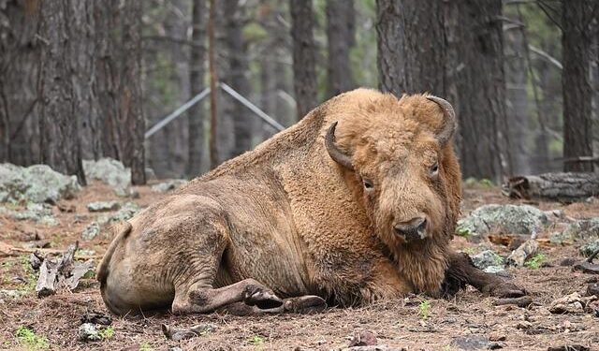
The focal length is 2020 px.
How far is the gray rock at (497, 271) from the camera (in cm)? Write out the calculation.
Endpoints: (483, 269), (509, 276)
Actual span ≈ 21.1 cm
Span in the image = √((509 − 483)² + (276 − 269)²) = 27 px
Depth = focal length × actual span ÷ span in the image = 2020 × 21.1 ÷ 27 = 1578.6 cm
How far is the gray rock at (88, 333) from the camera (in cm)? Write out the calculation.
Endpoints: (77, 334), (101, 334)
Actual span ≈ 14.6 cm
Span in the image = 101 − 77 = 24 px
Depth = focal length × actual span ÷ span in the image = 2020 × 14.6 ÷ 24 = 1228.8 cm
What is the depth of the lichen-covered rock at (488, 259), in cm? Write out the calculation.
Endpoints: (471, 260), (502, 258)
Actual span ≈ 25.2 cm
Span in the image = √((502 − 471)² + (260 − 258)²) = 31 px
Depth = focal length × actual span ÷ span in the image = 2020 × 25.2 ÷ 31 = 1642.1 cm
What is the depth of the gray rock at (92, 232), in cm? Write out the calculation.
Endpoints: (81, 238), (99, 224)
Actual span ≈ 23.1 cm
Span in the image = √((99 − 81)² + (238 − 224)²) = 23 px
Depth = focal length × actual span ÷ span in the image = 2020 × 23.1 ÷ 23 = 2028.8 cm
